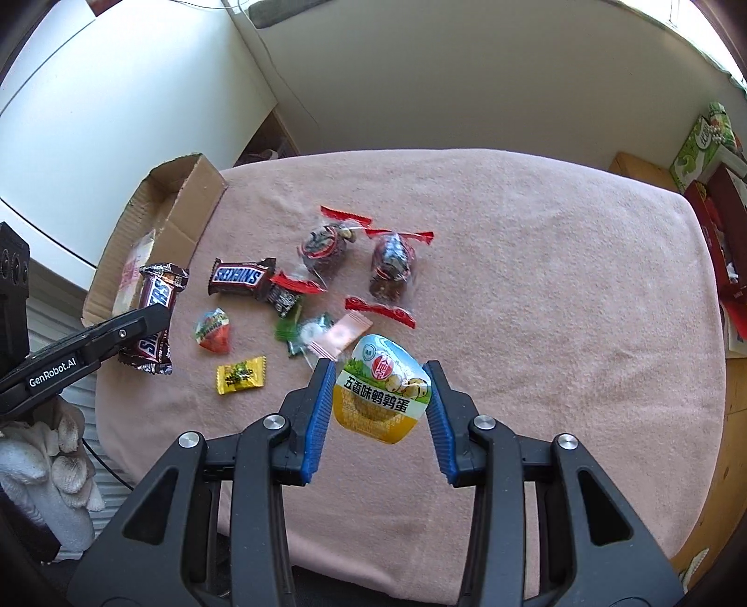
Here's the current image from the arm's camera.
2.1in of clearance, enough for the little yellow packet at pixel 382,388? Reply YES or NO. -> YES
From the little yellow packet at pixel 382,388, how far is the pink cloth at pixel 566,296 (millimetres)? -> ~173mm
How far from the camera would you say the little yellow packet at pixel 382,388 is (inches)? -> ~4.0in
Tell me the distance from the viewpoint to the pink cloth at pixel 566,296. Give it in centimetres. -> ~18.8cm
